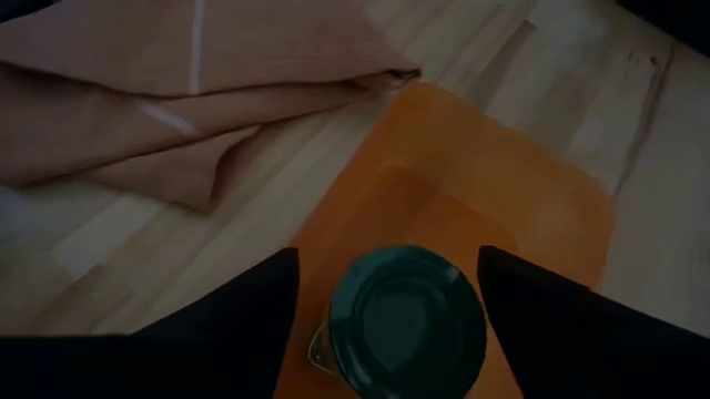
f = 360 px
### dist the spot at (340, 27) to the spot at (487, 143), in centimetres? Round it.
13cm

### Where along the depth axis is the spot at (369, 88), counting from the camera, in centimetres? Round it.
25cm

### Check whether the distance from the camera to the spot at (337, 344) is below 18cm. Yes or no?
yes

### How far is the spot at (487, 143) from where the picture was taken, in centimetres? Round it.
20cm

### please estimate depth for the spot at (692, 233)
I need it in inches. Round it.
11in

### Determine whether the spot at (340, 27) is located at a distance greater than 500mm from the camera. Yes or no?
no

